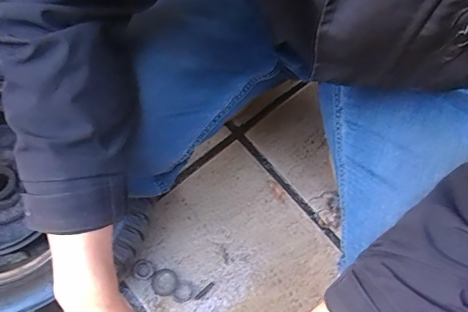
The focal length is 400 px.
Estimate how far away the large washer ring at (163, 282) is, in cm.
66.2
